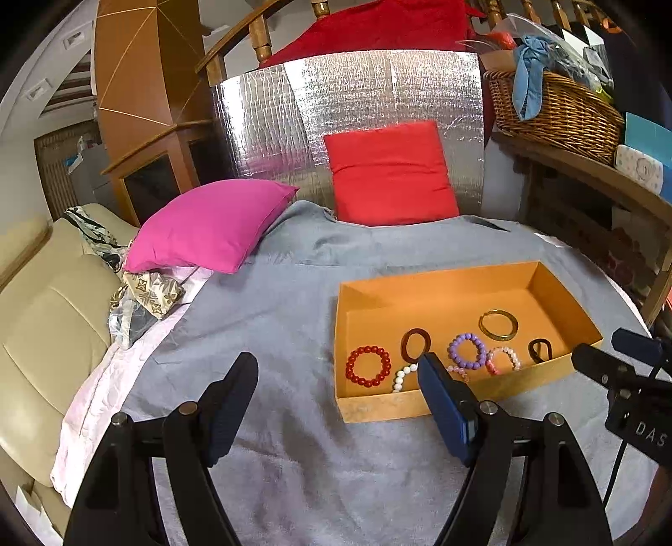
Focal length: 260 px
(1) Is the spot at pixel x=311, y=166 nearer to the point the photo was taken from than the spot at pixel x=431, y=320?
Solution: No.
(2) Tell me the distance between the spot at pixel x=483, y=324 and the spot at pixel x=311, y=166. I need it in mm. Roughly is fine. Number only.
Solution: 826
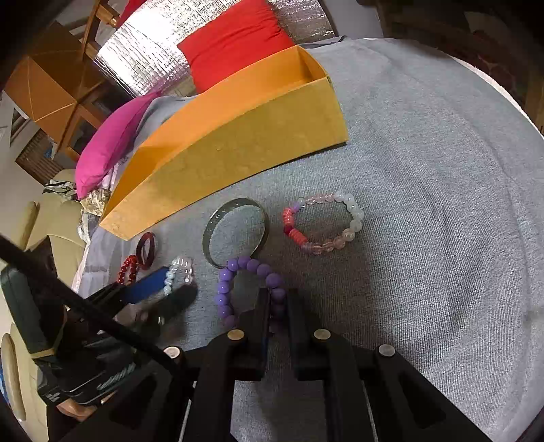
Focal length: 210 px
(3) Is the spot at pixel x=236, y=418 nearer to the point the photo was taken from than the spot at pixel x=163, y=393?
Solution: No.
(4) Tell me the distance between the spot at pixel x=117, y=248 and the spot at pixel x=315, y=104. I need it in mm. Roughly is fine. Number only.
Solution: 399
